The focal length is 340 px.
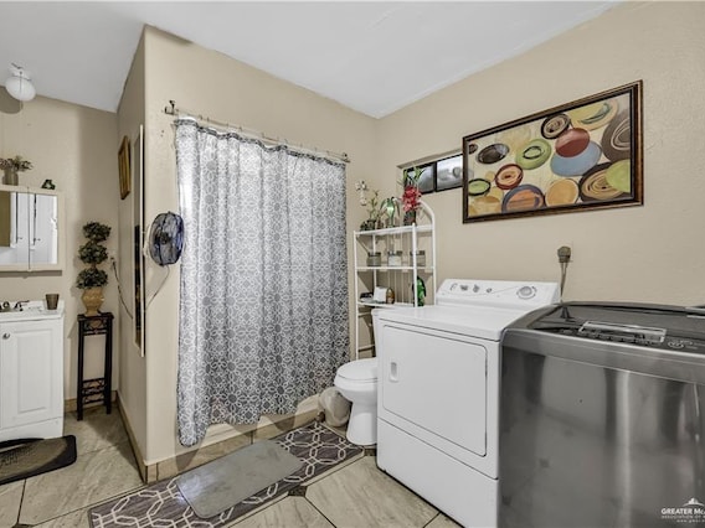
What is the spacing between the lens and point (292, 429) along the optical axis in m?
2.46

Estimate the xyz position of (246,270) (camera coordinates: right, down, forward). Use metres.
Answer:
(-0.70, 0.04, 2.19)

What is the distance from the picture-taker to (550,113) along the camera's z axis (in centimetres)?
212

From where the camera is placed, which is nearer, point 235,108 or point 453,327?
point 453,327

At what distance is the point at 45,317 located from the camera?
2.22m

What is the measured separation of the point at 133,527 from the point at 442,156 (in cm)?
292

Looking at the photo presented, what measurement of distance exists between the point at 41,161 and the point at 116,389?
6.51 feet

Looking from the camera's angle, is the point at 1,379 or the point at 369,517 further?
the point at 1,379

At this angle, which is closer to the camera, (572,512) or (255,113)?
(572,512)

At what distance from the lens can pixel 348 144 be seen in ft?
9.59

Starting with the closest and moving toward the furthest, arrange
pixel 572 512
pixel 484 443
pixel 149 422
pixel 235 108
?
pixel 572 512
pixel 484 443
pixel 149 422
pixel 235 108

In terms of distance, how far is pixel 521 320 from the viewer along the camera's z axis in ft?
5.15

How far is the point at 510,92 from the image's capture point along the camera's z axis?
7.54ft

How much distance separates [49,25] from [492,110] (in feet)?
9.10

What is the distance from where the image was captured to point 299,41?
211cm

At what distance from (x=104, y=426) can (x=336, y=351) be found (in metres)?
1.81

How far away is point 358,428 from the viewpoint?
89.1 inches

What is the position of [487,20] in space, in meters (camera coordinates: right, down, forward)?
(0.76, -1.39, 1.99)

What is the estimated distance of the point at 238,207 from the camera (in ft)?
7.13

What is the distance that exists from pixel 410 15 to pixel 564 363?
194 centimetres

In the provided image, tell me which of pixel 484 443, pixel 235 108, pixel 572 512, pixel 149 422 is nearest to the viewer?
pixel 572 512

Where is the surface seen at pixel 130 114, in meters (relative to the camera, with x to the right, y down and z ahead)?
(-1.53, -1.03, 2.27)

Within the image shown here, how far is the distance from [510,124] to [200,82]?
2003mm
